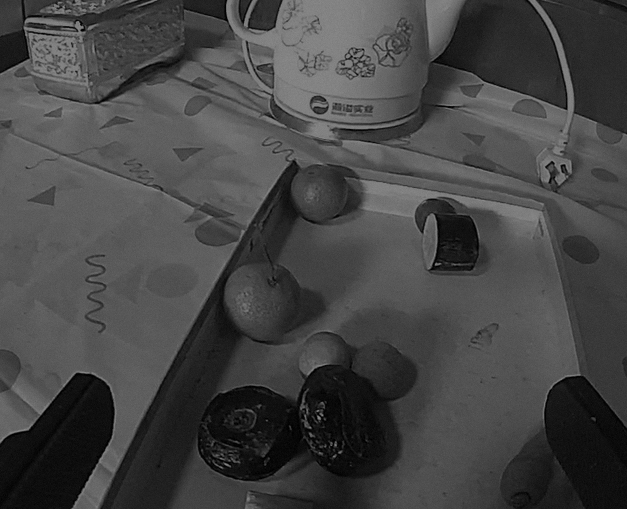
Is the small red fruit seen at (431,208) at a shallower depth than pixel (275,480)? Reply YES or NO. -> NO.
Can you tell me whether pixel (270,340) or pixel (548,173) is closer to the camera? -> Pixel (270,340).
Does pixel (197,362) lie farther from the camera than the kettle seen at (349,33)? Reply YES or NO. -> NO.
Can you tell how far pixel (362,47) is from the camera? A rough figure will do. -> 16 inches.
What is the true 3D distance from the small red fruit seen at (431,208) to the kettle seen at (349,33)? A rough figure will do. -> 7 inches.
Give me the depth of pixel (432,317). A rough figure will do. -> 11 inches.
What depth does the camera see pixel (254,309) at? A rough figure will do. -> 10 inches.
